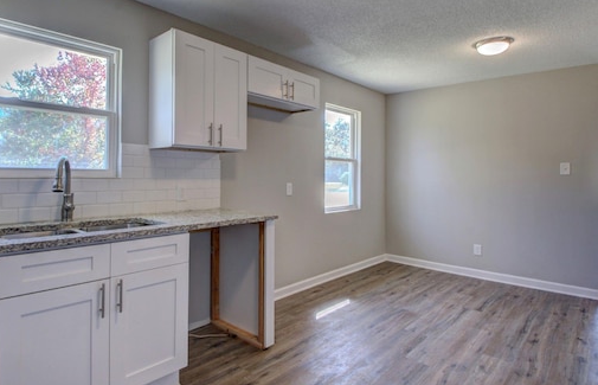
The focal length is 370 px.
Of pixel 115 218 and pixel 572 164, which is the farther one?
pixel 572 164

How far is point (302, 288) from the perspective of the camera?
3912 millimetres

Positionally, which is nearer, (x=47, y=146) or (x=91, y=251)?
(x=91, y=251)

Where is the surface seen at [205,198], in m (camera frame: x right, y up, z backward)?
(-0.75, -0.04, -2.92)

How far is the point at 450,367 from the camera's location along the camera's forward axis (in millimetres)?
2480

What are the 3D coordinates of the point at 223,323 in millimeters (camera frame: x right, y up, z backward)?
(-598, -1022, -2931)

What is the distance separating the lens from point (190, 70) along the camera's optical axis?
7.89 ft

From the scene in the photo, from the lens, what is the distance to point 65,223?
2000 millimetres

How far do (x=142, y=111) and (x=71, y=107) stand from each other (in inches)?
17.2

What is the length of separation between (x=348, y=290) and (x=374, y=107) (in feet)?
8.10

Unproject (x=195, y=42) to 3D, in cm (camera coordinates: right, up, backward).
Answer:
(-70, 101, -243)

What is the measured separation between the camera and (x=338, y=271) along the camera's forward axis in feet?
14.5

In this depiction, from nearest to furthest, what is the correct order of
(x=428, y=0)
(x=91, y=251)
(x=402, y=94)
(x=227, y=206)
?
(x=91, y=251)
(x=428, y=0)
(x=227, y=206)
(x=402, y=94)

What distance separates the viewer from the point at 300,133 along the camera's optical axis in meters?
3.84

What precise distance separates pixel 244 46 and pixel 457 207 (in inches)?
127

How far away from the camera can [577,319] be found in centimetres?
338

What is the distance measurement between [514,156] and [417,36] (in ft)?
6.83

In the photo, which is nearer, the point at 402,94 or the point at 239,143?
the point at 239,143

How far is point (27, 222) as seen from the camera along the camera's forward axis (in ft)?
6.52

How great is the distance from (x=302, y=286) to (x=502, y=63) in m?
3.05

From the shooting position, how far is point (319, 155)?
412cm

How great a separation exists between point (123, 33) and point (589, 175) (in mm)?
4461

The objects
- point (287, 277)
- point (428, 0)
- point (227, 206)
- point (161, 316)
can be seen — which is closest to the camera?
point (161, 316)
